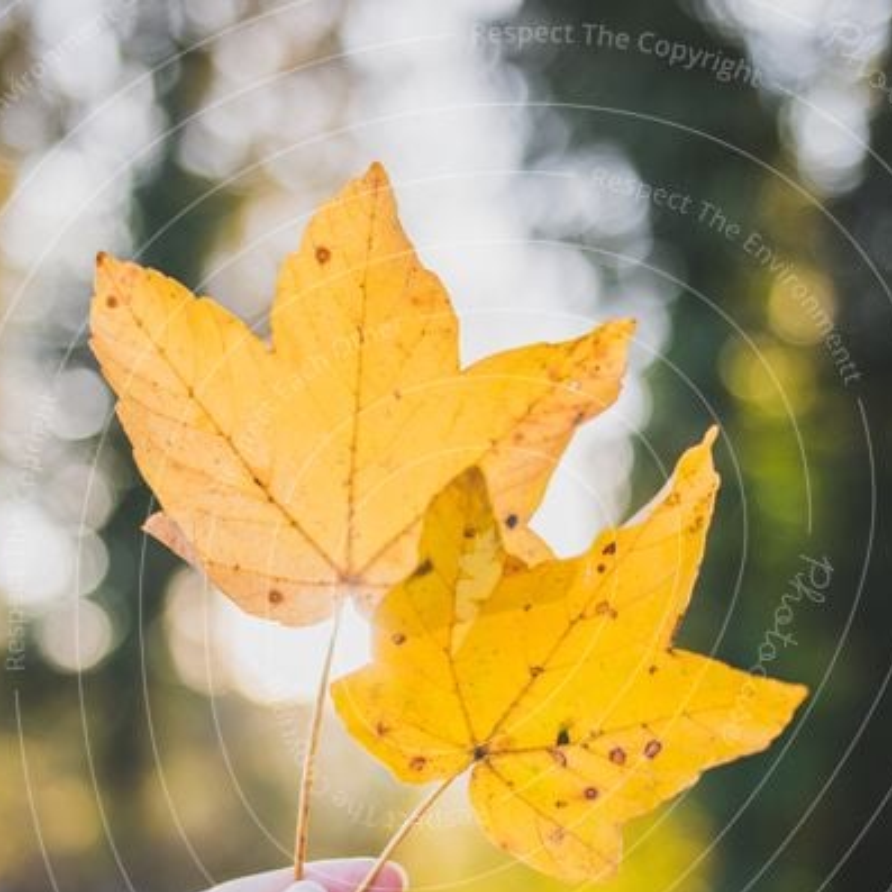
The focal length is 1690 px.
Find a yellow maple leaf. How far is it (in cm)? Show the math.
Location: (331, 412)
Edge pixels: (124, 421), (614, 398)
Size in pixels = sqrt((614 - 124)**2 + (421 - 398)**2) = 491 px
Physical size ~ 15.3 cm
Depth = focal length * physical size / size in pixels = 1690 * 15.3 / 491 = 52.7 cm
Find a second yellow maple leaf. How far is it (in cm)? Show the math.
Location: (558, 675)
Edge pixels: (333, 688), (801, 688)
Size in pixels = 801 - 333 = 468 px
Physical size ~ 14.7 cm
Depth = focal length * physical size / size in pixels = 1690 * 14.7 / 468 = 53.1 cm
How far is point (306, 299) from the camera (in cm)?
51.2
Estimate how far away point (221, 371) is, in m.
0.520
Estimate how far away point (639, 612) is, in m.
0.528
